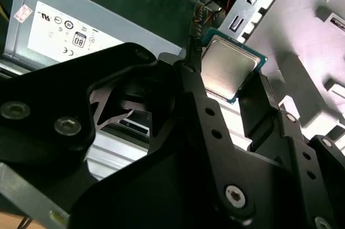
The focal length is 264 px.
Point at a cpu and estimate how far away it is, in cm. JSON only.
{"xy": [229, 65], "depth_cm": 15.1}
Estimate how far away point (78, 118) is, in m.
0.070
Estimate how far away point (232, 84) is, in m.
0.157
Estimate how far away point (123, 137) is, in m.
0.354
